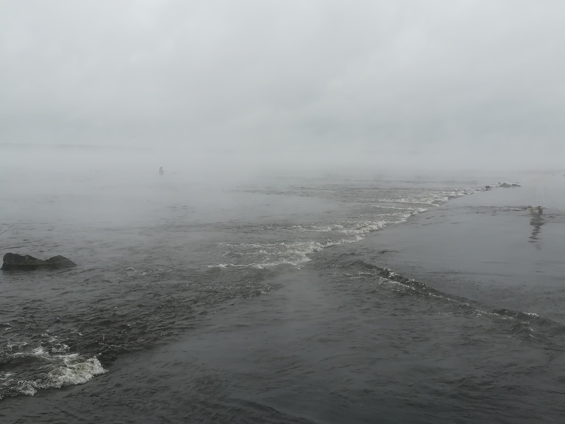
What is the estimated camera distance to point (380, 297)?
15728 millimetres

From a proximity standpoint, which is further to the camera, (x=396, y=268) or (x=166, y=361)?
(x=396, y=268)

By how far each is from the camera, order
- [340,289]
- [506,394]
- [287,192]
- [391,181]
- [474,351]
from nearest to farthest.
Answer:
[506,394] → [474,351] → [340,289] → [287,192] → [391,181]

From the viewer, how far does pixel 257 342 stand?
488 inches

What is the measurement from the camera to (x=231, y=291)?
669 inches

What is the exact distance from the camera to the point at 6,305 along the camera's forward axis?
16.0m

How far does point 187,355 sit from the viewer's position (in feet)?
38.6

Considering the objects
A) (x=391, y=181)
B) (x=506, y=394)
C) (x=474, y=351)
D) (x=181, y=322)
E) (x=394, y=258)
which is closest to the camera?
(x=506, y=394)

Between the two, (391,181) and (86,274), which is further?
(391,181)

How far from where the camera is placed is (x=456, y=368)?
34.0 feet

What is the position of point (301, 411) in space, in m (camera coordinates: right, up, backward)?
(0.42, -4.01, -9.15)

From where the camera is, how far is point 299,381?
10.3m

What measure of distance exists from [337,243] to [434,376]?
14830mm

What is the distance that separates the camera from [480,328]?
41.1 ft

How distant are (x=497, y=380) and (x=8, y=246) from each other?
25.8m

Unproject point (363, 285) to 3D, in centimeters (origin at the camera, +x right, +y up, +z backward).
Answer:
(321, -287, -1713)

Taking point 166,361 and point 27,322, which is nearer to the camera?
point 166,361

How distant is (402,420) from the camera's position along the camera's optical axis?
869 cm

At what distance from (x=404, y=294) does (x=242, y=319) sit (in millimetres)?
5983

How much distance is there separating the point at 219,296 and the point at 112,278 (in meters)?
5.40

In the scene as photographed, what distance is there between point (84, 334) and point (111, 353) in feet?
5.70

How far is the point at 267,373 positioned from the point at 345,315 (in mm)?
4065

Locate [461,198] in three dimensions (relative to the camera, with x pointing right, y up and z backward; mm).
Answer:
(20823, 1479, -49252)
